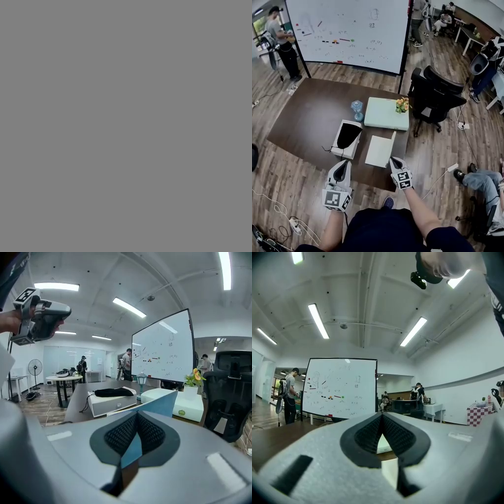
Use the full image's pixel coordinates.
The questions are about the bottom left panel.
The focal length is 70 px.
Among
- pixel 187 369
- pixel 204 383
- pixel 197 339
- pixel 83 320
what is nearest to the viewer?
pixel 204 383

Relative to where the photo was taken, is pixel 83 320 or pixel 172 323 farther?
pixel 83 320

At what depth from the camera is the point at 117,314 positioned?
121.40 inches

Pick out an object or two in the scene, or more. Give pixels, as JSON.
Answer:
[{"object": "blue cover", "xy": [161, 403]}]

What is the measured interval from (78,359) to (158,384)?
5.32m

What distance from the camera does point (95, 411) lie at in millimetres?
304

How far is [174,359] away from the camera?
74.3 centimetres

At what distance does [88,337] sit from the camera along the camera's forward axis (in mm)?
4900

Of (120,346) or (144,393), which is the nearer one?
(144,393)

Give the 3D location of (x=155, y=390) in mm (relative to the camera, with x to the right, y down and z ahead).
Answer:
(204, 89, 483)

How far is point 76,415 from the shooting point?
11.91 inches

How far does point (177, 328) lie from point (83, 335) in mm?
6026

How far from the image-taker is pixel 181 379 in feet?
2.25

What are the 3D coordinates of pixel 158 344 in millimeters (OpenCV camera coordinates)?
(448, -475, 933)

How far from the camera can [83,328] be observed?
4185mm

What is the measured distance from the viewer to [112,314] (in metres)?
3.05

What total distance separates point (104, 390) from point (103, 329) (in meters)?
5.51

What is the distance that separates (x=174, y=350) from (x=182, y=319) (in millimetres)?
402
